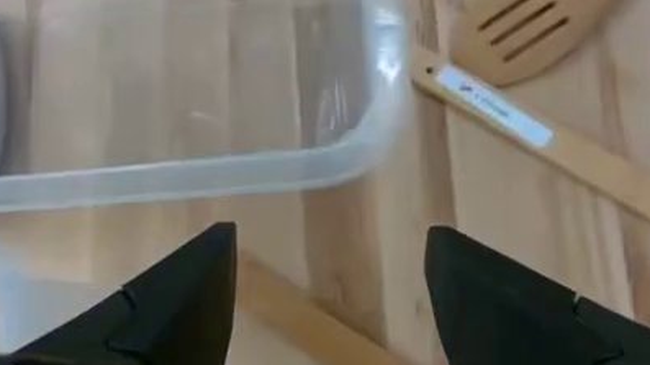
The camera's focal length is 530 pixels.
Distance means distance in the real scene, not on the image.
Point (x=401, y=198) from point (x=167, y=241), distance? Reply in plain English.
Taking depth into account, point (x=401, y=198) and point (x=167, y=241) are 5.9 in apart.
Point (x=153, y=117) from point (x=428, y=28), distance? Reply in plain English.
Taking depth into account, point (x=153, y=117) and point (x=428, y=28) are 7.4 in apart.
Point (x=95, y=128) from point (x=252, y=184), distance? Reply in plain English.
Taking depth into account, point (x=95, y=128) and point (x=252, y=184) are 8.4 in apart.
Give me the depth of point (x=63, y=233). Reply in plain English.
Point (x=63, y=233) sits 13.2 in from the camera.
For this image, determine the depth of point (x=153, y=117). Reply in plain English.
Seen from the camera, point (x=153, y=117) lies at a depth of 13.5 in.
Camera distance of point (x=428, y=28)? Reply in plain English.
Along the camera's viewing axis, point (x=428, y=28) is 13.5 in out.
